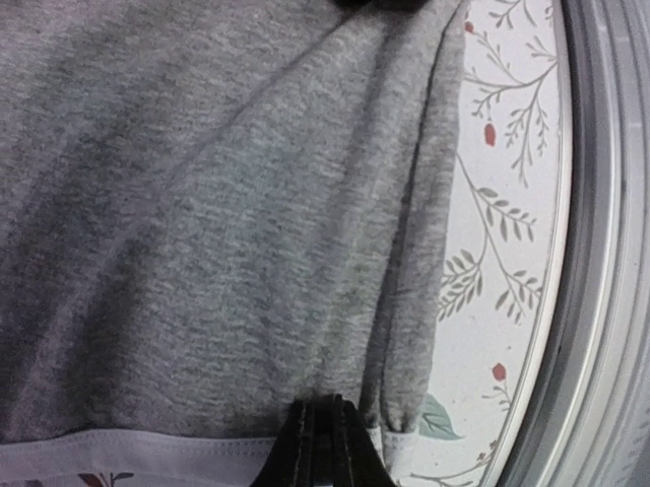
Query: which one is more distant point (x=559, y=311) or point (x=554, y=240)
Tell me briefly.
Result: Point (x=559, y=311) is the farther one.
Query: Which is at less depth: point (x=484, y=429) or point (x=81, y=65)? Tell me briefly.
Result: Pretty sure it's point (x=81, y=65).
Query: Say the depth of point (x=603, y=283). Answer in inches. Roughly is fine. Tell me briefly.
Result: Around 5 in.
